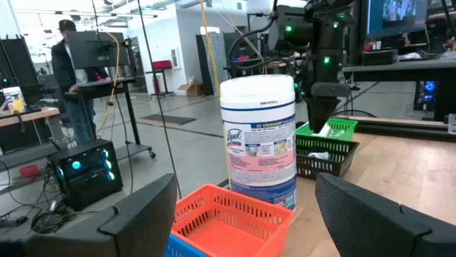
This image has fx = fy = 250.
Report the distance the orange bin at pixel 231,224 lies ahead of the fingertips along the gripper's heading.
Still 215 millimeters.
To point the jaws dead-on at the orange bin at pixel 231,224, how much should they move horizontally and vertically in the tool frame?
It's 4 millimeters to the right and 196 millimeters down in the gripper's frame.
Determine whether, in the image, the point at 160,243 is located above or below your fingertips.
The point at 160,243 appears below the fingertips in the image.
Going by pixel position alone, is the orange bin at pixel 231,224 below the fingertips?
Yes.
